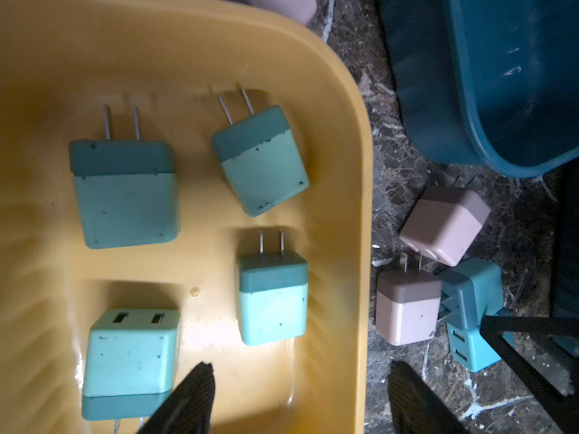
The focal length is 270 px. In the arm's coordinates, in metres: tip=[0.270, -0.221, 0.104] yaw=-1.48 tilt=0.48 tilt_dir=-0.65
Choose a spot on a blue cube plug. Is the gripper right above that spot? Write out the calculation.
Blue cube plug: at (124, 177)
Where the gripper would land: (263, 305)
Offset right in the image ≈ -0.064 m
Offset up in the image ≈ 0.067 m
Image right, in the arm's axes = (cos(yaw), sin(yaw)) = (cos(-1.48), sin(-1.48)) = (0.091, -0.996)
Image up, in the arm's axes = (-sin(yaw), cos(yaw)) = (0.996, 0.091)
Move = offset right × image right + offset up × image up = -0.064 × (0.091, -0.996) + 0.067 × (0.996, 0.091) = (0.061, 0.070) m
Goal = tip + move = (0.270, -0.221) + (0.061, 0.070) = (0.331, -0.151) m
Distance to move = √(0.061² + 0.070²) = 0.093 m
Lined up (within 0.02 m)? 0.093 ≥ 0.02, so no
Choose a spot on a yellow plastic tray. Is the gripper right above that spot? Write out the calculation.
Yellow plastic tray: at (29, 58)
Where the gripper would land: (263, 305)
Offset right in the image ≈ -0.092 m
Offset up in the image ≈ 0.110 m
Image right, in the arm's axes = (cos(yaw), sin(yaw)) = (cos(-1.48), sin(-1.48)) = (0.091, -0.996)
Image up, in the arm's axes = (-sin(yaw), cos(yaw)) = (0.996, 0.091)
Move = offset right × image right + offset up × image up = -0.092 × (0.091, -0.996) + 0.110 × (0.996, 0.091) = (0.101, 0.102) m
Goal = tip + move = (0.270, -0.221) + (0.101, 0.102) = (0.371, -0.119) m
Distance to move = √(0.101² + 0.102²) = 0.144 m
Lined up (within 0.02 m)? 0.144 ≥ 0.02, so no
